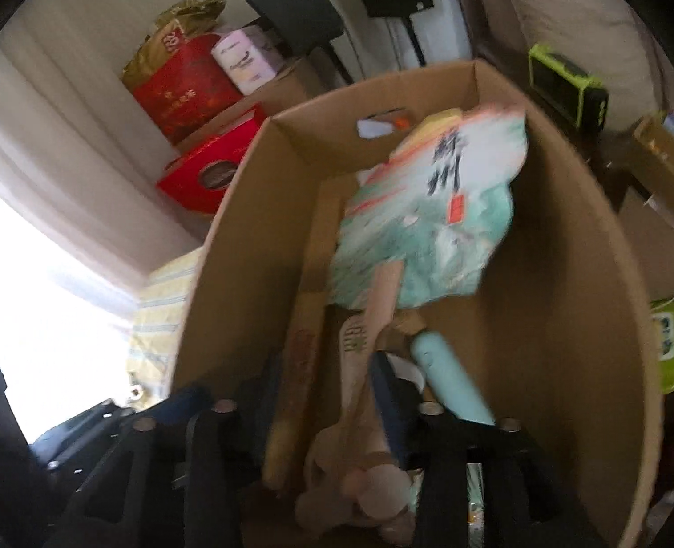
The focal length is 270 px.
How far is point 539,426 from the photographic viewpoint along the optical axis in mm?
125

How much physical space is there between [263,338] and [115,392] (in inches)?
24.18

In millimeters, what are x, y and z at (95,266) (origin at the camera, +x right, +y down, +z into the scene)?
(-450, -19, 365)

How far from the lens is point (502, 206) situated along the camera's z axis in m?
0.117

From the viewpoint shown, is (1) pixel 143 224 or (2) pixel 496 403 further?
(1) pixel 143 224

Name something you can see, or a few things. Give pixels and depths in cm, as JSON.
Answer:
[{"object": "plush toy", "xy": [368, 483], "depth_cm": 12.3}, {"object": "mint handheld fan", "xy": [448, 380], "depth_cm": 15.3}]

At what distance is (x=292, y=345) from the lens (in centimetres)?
22.4

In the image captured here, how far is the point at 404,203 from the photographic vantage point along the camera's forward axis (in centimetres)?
19.8

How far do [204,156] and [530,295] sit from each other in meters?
0.636

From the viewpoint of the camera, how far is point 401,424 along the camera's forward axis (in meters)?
0.069

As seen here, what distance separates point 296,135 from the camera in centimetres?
27.9

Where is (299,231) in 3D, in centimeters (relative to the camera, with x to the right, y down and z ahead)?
(-3.9, -4.4, 27.8)

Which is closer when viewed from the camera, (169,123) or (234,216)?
(234,216)

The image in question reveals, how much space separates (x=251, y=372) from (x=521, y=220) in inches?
9.88

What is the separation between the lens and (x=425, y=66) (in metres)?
0.200

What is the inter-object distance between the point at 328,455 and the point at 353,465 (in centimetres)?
2.0

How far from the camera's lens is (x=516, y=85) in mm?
137

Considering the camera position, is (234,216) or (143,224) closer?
(234,216)
